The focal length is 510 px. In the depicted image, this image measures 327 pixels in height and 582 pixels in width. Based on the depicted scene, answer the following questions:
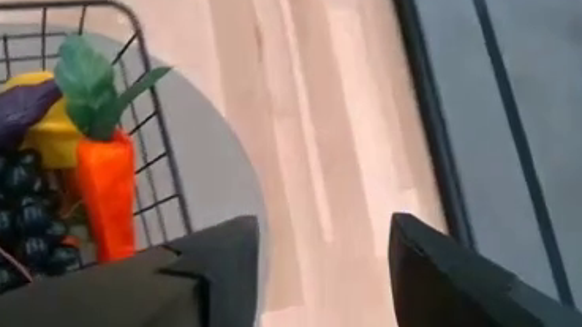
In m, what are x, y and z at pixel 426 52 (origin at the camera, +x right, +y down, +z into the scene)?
(0.161, -0.133, 0.622)

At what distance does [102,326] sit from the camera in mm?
44

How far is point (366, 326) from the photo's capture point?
0.513 m

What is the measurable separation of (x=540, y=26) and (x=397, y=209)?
2037 mm

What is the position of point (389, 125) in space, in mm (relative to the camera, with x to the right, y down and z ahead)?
(111, -43, 589)

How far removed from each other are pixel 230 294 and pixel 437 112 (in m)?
0.565

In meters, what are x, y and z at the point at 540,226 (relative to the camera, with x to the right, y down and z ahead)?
(0.926, 0.235, 1.961)

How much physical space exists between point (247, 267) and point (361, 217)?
1.485ft

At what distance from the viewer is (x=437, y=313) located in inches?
3.26

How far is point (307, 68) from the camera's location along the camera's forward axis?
555 millimetres

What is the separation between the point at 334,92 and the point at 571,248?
1774mm

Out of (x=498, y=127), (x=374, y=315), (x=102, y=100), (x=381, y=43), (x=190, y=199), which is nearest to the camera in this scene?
(x=102, y=100)

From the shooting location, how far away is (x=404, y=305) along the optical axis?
0.091 m

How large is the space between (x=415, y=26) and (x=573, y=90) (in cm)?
191.6

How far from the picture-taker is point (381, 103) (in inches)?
23.25

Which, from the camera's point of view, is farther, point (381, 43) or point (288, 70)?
point (381, 43)

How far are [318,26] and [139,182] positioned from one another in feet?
0.898

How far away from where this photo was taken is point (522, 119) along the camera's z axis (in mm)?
2042

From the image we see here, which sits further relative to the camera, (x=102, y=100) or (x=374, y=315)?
(x=374, y=315)

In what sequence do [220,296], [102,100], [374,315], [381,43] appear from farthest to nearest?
[381,43] → [374,315] → [102,100] → [220,296]

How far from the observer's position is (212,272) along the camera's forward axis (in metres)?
0.075

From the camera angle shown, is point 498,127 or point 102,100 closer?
point 102,100

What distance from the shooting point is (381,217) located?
21.76 inches
